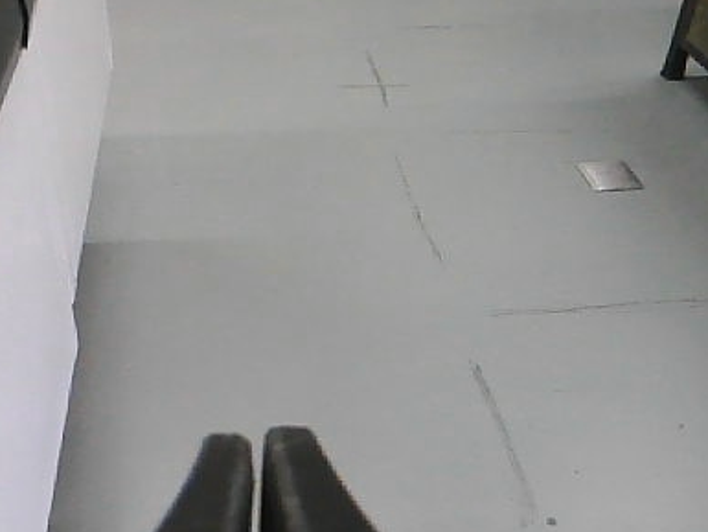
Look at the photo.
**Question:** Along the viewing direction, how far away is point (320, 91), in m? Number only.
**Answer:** 2.45

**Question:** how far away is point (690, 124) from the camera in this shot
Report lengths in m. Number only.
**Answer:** 2.37

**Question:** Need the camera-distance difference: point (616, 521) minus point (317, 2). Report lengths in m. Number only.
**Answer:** -1.64

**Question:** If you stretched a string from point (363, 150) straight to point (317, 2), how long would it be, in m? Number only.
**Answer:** 1.00

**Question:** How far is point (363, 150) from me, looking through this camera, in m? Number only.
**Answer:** 2.19

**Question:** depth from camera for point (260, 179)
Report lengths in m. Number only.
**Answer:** 2.07

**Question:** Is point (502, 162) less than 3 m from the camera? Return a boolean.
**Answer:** true

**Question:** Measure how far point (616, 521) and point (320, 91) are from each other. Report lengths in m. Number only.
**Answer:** 1.46

